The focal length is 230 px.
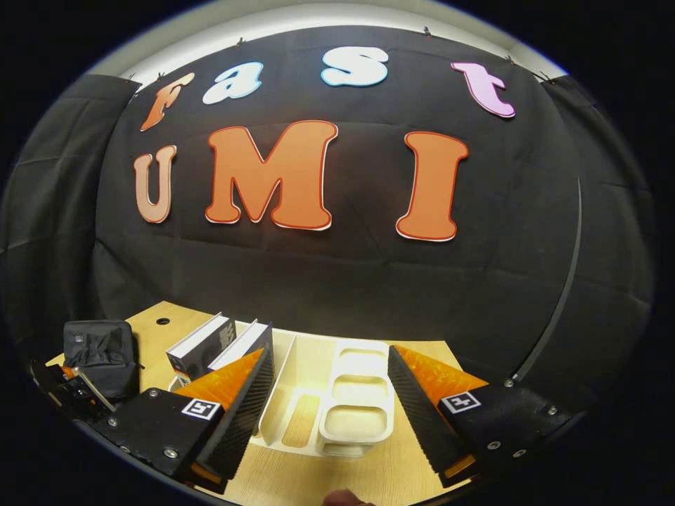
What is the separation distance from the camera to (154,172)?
56.4cm

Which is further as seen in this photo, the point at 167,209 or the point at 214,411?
the point at 167,209

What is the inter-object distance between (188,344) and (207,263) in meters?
0.442

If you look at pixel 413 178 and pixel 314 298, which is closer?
pixel 413 178

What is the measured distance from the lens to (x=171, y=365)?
15.78 inches

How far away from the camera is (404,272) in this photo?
0.573 m

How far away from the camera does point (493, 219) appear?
510 mm

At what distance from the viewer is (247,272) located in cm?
62.4

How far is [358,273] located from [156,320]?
0.746 m

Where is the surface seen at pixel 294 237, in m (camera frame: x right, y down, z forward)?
(-0.109, -0.047, 0.573)

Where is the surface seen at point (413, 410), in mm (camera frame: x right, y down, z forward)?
(42, 92, 85)

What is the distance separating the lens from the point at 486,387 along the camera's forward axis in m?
0.069

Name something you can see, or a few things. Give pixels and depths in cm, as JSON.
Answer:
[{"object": "bookshelf", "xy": [348, 407], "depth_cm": 25.0}]

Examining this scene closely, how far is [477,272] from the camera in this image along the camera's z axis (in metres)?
0.553

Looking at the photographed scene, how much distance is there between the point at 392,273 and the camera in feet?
1.893

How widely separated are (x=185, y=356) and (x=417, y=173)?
61.7cm

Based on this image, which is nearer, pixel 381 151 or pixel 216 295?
pixel 381 151

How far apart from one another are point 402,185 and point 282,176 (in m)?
0.296
